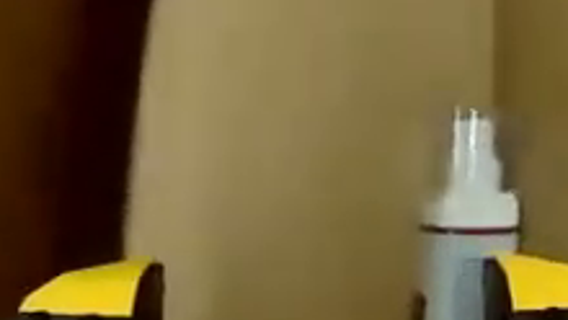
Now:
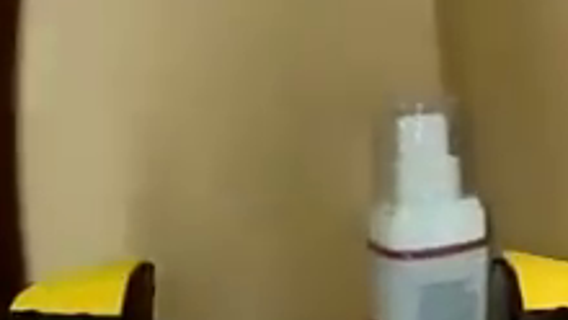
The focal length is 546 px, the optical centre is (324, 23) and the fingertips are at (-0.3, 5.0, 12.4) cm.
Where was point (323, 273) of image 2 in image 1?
[376, 250]
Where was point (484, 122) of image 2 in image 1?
[525, 133]
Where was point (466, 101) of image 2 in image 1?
[511, 115]
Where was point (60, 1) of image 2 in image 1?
[184, 17]
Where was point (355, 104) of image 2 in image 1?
[417, 109]
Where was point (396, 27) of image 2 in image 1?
[457, 53]
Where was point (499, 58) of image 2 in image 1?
[540, 77]
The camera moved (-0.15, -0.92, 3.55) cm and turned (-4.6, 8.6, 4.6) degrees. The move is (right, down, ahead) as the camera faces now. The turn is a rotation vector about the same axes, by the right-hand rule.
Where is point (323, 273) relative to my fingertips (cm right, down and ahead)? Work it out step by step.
In image 1: (376, 250)
Lens distortion: large, but it mostly cancels out here
With the camera's turn undone = (376, 250) rotated by (4.6, -8.6, -4.6) degrees = (309, 198)
Shift in y = 198 - 273 = -75 px
Pixels from centre = 198 - 23 = 175 px
Depth = (focal length * move down - pixels from centre * move ahead) / shift = (546 * (-0.92) - 175 * 3.55) / (-75) = (-502.32 - 621.25) / (-75) = -1123.57 / (-75) = 15.0 cm
Right of the camera ≈ 0.0 cm
Down from the camera ≈ 7.4 cm
Offset = (right, down, depth) - fingertips = (0.0, 7.4, 15.0) - (-0.3, 5.0, 12.4) = (0.3, 2.4, 2.6) cm
If I closed now, would that point be between the fingertips? no
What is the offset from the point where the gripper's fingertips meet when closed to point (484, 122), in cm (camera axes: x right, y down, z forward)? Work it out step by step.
In image 1: (525, 133)
Lens distortion: large, but it mostly cancels out here
With the camera's turn undone = (525, 133) rotated by (4.6, -8.6, -4.6) degrees = (440, 72)
Shift in y = 72 - 122 = -50 px
Pixels from centre = 72 - 23 = 49 px
Depth = (focal length * move down - pixels from centre * move ahead) / shift = (546 * (-0.92) - 49 * 3.55) / (-50) = (-502.32 - 173.95) / (-50) = -676.27 / (-50) = 13.5 cm
Right of the camera ≈ 4.1 cm
Down from the camera ≈ 2.6 cm
Offset = (right, down, depth) - fingertips = (4.1, 2.6, 13.5) - (-0.3, 5.0, 12.4) = (4.4, -2.4, 1.1) cm
If I closed now, would that point be between the fingertips? no
